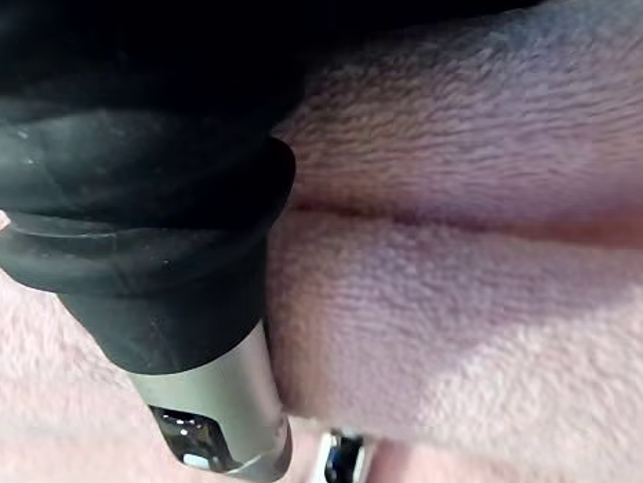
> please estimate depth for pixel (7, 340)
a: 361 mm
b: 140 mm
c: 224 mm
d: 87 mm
d
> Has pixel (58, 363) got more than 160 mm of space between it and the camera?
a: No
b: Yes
a
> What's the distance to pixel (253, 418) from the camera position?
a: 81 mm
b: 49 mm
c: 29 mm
a
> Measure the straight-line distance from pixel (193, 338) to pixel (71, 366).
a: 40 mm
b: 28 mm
a
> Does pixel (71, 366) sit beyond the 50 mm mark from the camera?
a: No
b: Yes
b
